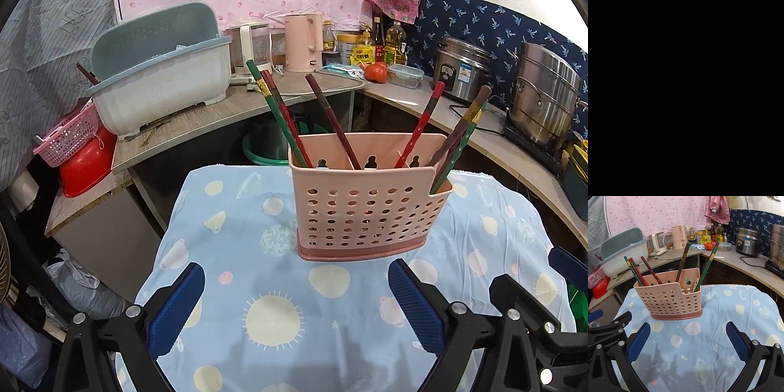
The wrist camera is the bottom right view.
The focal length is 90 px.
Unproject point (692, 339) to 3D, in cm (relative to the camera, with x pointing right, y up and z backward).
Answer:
(1.7, -12.9, -24.6)

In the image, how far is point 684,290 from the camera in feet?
1.013

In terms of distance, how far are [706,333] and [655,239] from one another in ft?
2.539

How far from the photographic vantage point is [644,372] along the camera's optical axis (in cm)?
17.3

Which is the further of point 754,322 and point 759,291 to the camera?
point 759,291

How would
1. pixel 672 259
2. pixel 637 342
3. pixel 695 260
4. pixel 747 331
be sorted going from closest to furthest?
pixel 637 342 < pixel 747 331 < pixel 672 259 < pixel 695 260

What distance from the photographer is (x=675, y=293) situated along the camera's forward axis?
23.7 centimetres

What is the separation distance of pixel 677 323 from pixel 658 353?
0.117m

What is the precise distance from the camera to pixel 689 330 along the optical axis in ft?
0.882

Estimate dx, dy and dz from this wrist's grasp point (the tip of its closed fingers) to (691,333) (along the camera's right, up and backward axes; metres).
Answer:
(0.013, -0.076, -0.131)

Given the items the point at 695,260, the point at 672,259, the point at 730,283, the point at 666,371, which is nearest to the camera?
the point at 666,371

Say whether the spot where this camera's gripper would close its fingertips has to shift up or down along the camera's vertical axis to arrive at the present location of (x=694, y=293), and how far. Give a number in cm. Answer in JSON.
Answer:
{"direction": "up", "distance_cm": 4.3}

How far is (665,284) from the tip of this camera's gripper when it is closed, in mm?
121

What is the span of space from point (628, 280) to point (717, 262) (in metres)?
0.765

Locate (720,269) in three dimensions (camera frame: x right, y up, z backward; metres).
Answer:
(0.314, 0.226, -0.795)

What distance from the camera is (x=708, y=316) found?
0.300m

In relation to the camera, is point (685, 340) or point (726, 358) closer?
point (726, 358)

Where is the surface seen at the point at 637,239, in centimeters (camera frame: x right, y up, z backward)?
(-43.5, 49.5, -64.7)

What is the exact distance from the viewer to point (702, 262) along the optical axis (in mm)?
915

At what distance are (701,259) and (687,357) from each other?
34.67 inches

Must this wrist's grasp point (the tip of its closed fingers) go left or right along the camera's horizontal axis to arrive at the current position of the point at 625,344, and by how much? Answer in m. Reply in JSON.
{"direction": "left", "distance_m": 0.057}

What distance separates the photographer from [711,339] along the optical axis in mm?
233

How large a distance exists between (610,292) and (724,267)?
0.975m

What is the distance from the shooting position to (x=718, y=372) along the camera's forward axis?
15.9 centimetres

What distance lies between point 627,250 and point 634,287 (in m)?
0.472

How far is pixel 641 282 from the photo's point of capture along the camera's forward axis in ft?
0.878

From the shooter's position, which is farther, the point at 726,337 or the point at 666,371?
the point at 726,337
